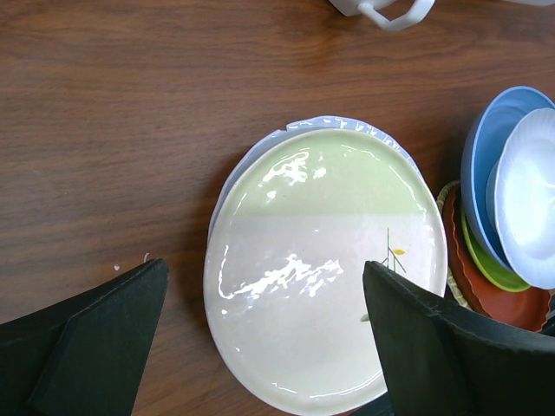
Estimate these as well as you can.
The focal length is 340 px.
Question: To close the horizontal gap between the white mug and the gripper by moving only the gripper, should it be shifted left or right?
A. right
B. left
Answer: A. right

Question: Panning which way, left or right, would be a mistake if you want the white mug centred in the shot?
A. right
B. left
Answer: B. left

